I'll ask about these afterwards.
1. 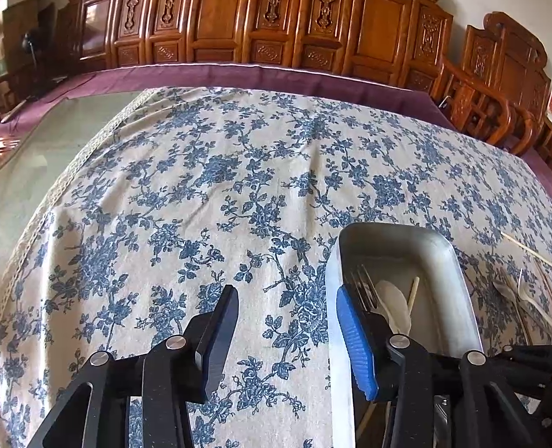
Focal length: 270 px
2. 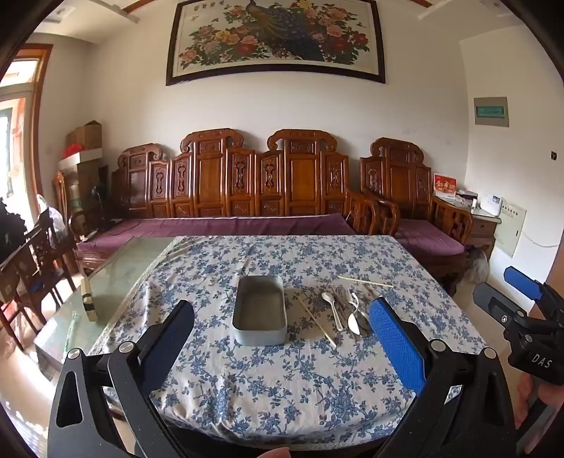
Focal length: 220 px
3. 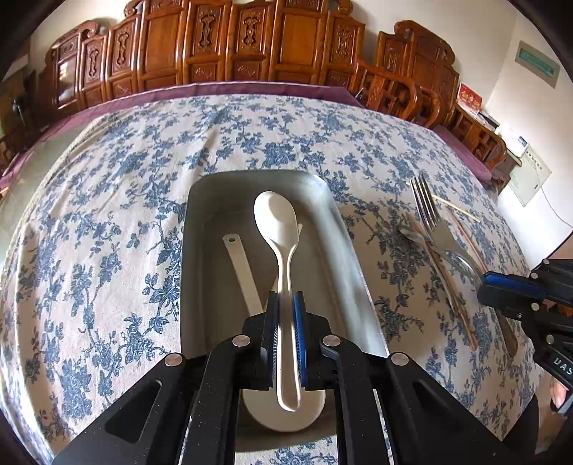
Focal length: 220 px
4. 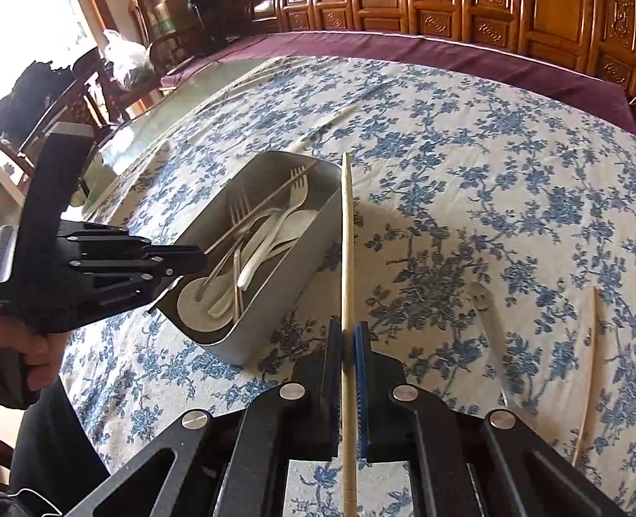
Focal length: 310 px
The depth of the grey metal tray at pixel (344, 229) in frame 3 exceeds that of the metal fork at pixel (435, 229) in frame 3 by 0.037 m.
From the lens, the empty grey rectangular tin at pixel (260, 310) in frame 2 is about 0.552 m away.
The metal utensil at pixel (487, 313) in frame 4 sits 0.230 m from the camera.
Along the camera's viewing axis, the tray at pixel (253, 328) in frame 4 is 0.236 m out.
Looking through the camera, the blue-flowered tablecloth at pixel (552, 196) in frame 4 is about 0.275 m away.
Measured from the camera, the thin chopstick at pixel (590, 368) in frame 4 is 0.173 m away.
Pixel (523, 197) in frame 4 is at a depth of 0.284 m.
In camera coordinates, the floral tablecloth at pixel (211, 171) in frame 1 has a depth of 0.333 m.
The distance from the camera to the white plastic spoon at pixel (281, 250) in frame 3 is 0.133 m.
